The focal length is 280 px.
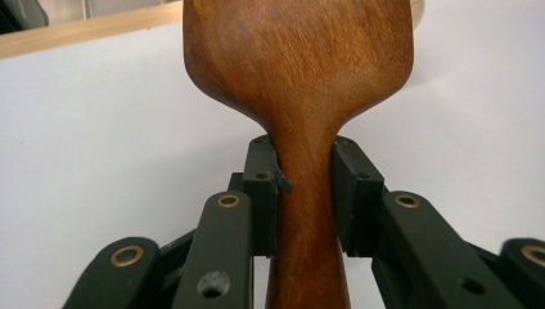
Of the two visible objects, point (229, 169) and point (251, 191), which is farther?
point (229, 169)

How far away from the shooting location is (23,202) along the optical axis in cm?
18.5

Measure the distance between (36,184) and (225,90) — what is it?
0.619ft

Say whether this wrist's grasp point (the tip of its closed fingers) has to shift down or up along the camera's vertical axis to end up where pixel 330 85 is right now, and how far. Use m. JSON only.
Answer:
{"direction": "up", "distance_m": 0.023}

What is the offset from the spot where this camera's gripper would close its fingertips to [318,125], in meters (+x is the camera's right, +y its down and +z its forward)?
(0.004, -0.011, -0.027)

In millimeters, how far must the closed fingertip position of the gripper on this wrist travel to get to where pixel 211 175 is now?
105

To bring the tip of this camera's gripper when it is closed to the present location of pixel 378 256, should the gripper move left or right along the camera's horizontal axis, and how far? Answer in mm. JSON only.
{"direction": "right", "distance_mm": 17}

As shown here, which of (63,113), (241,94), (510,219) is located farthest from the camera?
(63,113)

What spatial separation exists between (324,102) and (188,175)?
142 millimetres

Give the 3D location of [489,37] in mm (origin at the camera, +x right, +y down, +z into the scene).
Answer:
(251, -135, 320)

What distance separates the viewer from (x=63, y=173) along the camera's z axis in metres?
0.200

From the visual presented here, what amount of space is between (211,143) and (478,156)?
20.8cm

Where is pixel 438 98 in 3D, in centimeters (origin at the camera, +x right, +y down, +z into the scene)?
(15.4, -5.2, 25.6)

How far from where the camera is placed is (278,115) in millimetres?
85

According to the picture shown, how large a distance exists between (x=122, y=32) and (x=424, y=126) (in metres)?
0.356

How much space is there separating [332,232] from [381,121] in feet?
0.584

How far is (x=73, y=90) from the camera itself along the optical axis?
0.255m

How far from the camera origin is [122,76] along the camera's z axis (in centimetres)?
26.8

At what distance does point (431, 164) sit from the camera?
21.0 cm

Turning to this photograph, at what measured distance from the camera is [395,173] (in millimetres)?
205

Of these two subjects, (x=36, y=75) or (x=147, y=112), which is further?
(x=36, y=75)

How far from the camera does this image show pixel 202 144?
21.8 centimetres

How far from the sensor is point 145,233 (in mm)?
174

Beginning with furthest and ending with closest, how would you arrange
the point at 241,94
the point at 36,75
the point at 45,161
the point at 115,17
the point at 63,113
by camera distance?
the point at 115,17
the point at 36,75
the point at 63,113
the point at 45,161
the point at 241,94

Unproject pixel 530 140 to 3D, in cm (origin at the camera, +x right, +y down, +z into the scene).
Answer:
(21.0, -1.1, 22.6)
